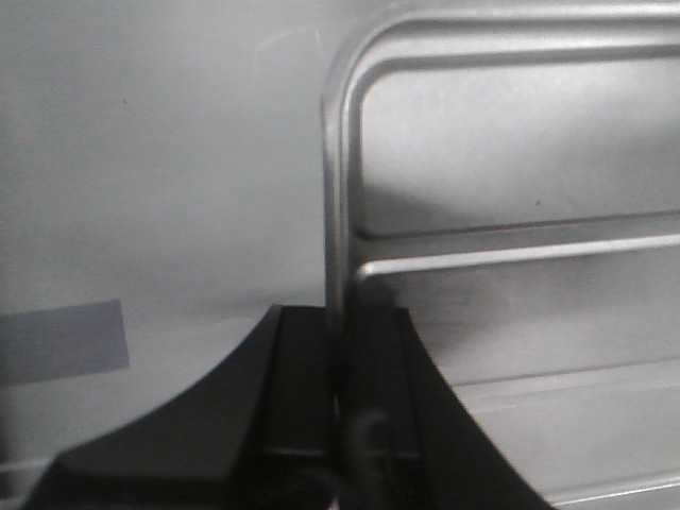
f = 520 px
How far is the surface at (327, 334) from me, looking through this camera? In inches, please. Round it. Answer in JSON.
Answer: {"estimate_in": 4}
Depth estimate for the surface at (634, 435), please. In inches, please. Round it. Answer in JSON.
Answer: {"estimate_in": 7}
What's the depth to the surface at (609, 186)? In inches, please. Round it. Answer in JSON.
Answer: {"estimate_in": 5}
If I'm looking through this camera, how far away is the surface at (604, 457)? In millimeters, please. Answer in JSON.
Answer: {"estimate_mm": 178}
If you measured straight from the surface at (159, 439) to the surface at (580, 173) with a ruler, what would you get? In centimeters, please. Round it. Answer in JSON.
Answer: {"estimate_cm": 12}
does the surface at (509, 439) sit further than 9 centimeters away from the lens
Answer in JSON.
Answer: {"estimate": true}
